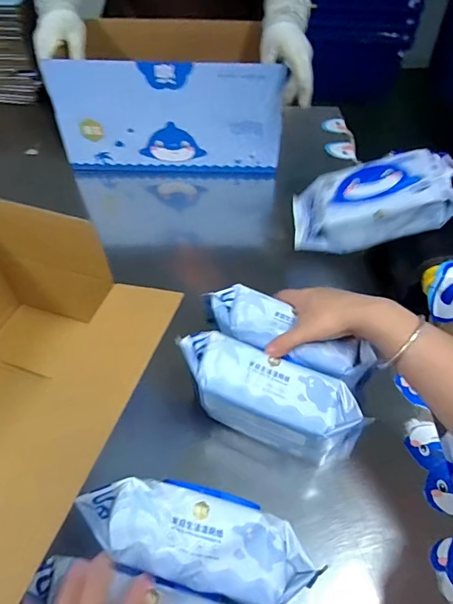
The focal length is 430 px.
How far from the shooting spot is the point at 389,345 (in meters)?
0.42

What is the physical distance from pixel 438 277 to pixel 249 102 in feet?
1.56

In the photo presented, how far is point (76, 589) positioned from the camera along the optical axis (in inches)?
12.44

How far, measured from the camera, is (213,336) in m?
0.49

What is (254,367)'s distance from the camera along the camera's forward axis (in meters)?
0.46

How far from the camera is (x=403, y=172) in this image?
611 mm

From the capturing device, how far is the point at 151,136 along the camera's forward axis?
0.85 metres

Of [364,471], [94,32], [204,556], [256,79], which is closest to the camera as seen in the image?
[204,556]

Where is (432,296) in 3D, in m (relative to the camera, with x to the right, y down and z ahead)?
(0.280, -0.007, 0.588)

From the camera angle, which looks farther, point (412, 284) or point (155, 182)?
point (155, 182)

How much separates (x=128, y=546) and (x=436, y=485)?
0.35 metres

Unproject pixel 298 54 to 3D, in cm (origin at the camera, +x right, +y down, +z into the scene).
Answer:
(12.3, -42.0, 73.6)

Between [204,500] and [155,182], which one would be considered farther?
[155,182]

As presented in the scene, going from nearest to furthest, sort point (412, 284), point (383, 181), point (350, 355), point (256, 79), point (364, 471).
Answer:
1. point (350, 355)
2. point (364, 471)
3. point (383, 181)
4. point (412, 284)
5. point (256, 79)

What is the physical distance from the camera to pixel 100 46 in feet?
2.98

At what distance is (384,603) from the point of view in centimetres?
46.5

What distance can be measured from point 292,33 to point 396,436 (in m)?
0.67

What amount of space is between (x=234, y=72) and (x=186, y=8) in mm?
283

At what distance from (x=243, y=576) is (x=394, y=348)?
23.9 cm

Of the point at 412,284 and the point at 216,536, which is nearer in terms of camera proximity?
the point at 216,536

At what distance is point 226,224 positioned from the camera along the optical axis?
1037 mm

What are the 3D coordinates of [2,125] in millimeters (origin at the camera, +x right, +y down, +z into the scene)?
(-668, -527, 1294)

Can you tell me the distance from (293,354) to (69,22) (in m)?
0.74
